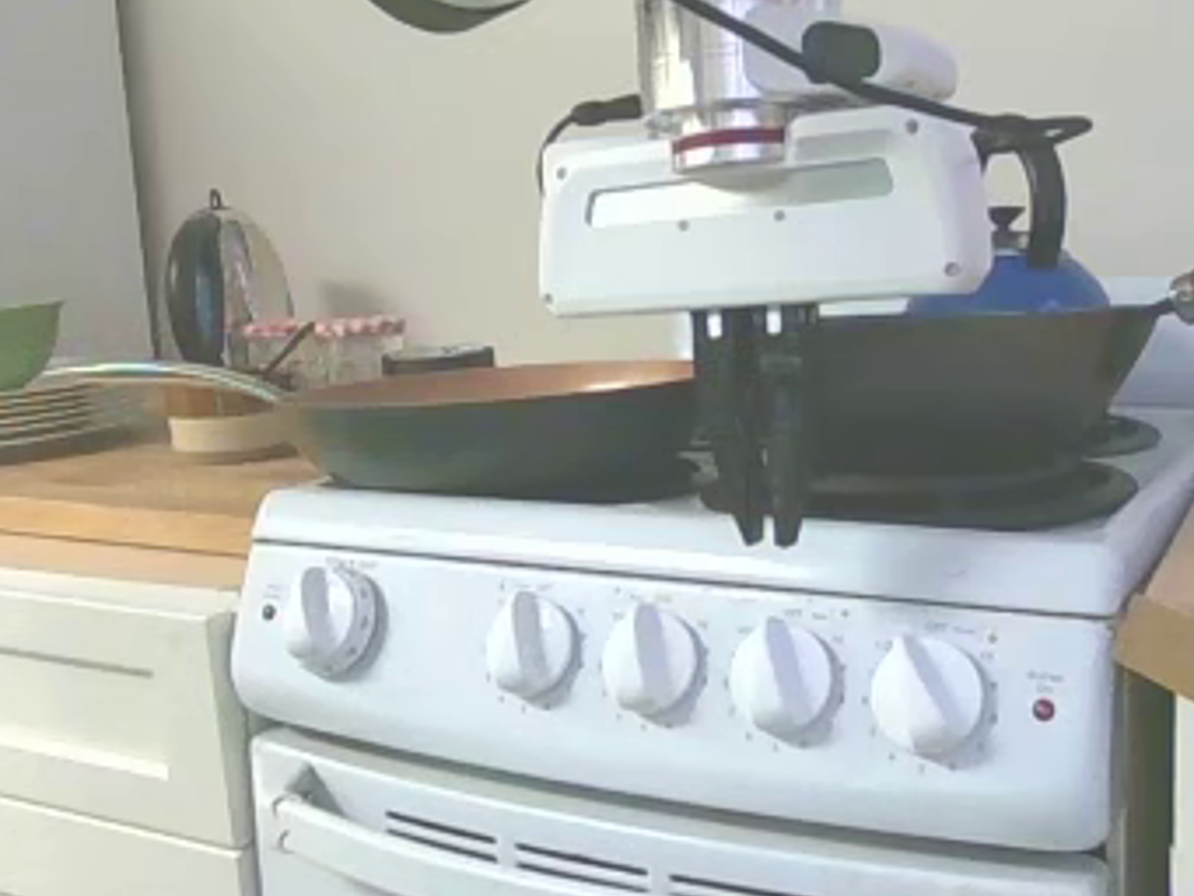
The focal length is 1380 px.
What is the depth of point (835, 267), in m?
0.547
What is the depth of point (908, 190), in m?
0.530
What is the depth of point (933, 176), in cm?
52.0
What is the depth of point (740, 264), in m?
0.568
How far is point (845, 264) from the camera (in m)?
0.545
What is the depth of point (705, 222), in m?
0.576
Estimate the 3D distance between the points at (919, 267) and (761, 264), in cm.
6.8
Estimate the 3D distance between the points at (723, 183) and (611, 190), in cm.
5.6
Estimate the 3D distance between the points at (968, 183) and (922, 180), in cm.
1.9
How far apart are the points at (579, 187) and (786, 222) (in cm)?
10.3
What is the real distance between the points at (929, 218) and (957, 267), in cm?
2.1
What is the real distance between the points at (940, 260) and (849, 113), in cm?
6.7
